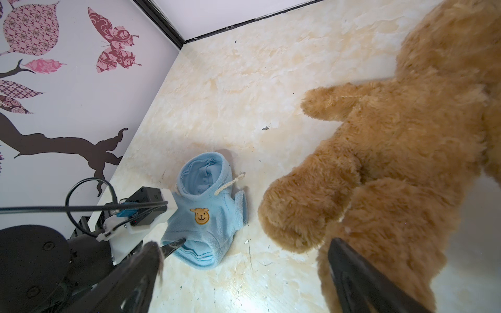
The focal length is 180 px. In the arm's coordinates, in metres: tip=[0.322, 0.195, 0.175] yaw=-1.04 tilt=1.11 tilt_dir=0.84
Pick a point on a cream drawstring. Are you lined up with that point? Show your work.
Cream drawstring: pixel (240, 176)
Where the gripper would land if lowered straight down: (312, 256)
Gap right in the picture ≈ -0.098 m
Gap up in the picture ≈ 0.118 m
Picture right, in the arm's axes = (cos(yaw), sin(yaw)) = (cos(-1.04), sin(-1.04)) = (0.506, -0.862)
Picture up, in the arm's axes = (-sin(yaw), cos(yaw)) = (0.862, 0.506)
Move = gap right · picture right + gap up · picture up = -0.098 · (0.506, -0.862) + 0.118 · (0.862, 0.506) = (0.052, 0.144) m
New position = tip + move = (0.322, 0.195) + (0.052, 0.144) = (0.374, 0.339) m
Distance to move = √(0.052² + 0.144²) = 0.153 m
Lined up (within 0.02 m)? 0.153 ≥ 0.02, so no
